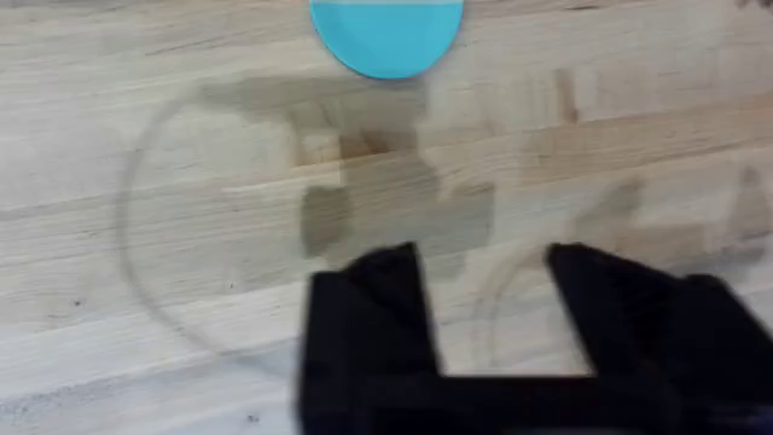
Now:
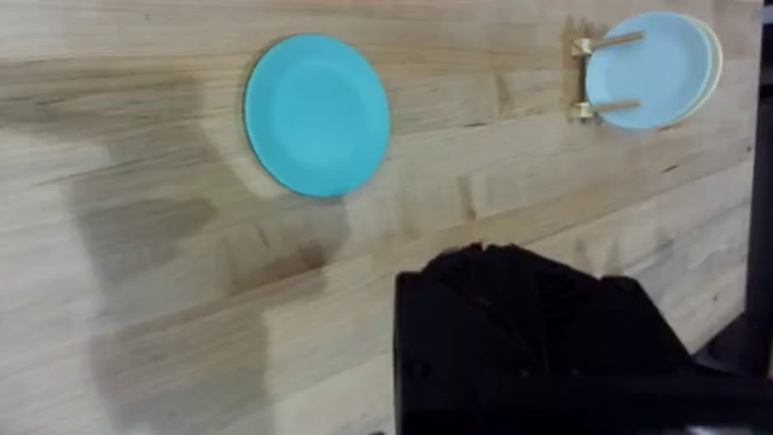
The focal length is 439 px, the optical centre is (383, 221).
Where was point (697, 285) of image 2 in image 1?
out of view
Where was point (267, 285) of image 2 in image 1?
[329, 162]
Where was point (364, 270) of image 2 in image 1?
[431, 162]
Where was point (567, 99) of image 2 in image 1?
out of view
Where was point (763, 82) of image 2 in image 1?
out of view
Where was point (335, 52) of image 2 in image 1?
out of view
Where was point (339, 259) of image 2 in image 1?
[405, 147]
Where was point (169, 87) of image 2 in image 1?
out of view
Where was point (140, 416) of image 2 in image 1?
[220, 256]
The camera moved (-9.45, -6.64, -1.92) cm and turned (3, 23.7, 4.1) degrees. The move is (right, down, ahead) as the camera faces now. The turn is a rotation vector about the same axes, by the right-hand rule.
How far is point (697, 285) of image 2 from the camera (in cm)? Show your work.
Match in image 1: out of view, so can't triangulate
Depth by eye ≈ 74.9 cm
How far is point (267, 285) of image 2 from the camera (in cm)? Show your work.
Match in image 1: (329, 162)
Lens distortion: small
Corrected for the turn = (329, 162) rotated by (-3, -23.7, -4.1) degrees = (119, 190)
Parallax in x = 119 - 267 = -148 px
Pixels from centre = 119 - 383 = -264 px
Depth = (focal length × move right - pixels from centre × move ahead) / parallax = (439 × (-9.45) - (-264) × (-1.92)) / (-148) = (-4148.55 - 506.88) / (-148) = -4655.43 / (-148) = 31.5 cm
